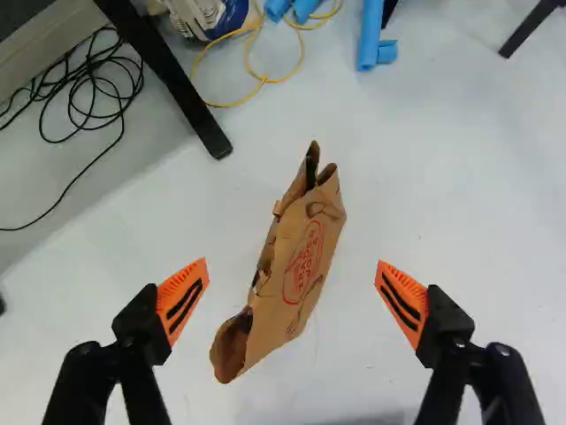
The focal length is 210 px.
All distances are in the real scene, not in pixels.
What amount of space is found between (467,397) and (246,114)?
3.500ft

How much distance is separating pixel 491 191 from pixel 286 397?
867mm

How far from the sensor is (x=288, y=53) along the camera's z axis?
669 millimetres

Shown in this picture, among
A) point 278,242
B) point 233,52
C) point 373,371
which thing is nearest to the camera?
point 278,242

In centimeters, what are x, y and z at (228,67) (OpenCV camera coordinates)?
(-19.6, -48.4, 66.7)

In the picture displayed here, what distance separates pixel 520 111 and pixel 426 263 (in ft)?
1.96

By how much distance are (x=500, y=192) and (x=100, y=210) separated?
123.2 cm

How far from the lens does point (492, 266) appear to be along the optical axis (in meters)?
0.62

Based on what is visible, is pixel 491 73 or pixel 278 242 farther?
pixel 491 73

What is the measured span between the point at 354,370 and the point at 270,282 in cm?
48.2

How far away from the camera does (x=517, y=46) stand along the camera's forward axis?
0.62 m

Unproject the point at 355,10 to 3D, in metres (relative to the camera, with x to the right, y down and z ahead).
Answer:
(0.214, -0.694, 0.682)

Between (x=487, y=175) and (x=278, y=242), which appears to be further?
(x=487, y=175)

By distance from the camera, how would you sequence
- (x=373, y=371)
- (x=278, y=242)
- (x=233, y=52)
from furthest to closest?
(x=233, y=52) > (x=373, y=371) > (x=278, y=242)

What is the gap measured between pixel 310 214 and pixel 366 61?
1.871 ft

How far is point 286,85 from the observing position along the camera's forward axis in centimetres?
66.5

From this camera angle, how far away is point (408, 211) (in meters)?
0.64

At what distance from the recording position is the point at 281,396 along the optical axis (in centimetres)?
59.8

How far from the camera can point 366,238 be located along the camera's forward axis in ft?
2.07

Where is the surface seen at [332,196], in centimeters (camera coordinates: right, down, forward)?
(7.1, -4.1, 36.1)

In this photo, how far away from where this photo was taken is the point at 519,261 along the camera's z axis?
0.62 m

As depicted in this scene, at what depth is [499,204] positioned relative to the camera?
636mm

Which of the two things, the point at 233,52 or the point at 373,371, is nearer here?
the point at 373,371
